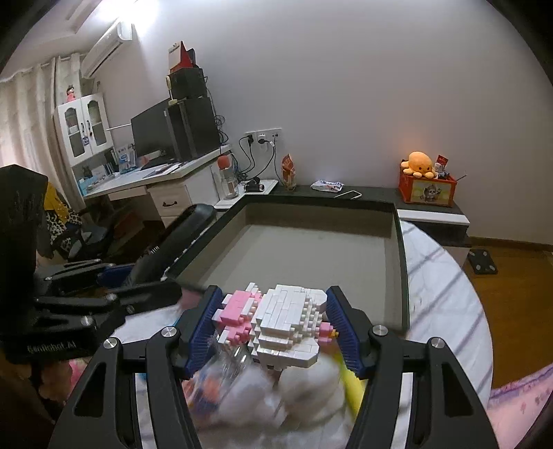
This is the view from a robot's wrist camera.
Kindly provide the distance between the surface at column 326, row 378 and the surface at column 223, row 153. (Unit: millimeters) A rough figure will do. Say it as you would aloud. One thousand three hundred eighty-four millimetres.
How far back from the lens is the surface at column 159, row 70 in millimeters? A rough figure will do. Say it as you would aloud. One thousand ninety-nine millimetres.
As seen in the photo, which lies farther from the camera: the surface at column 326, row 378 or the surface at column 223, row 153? The surface at column 223, row 153.
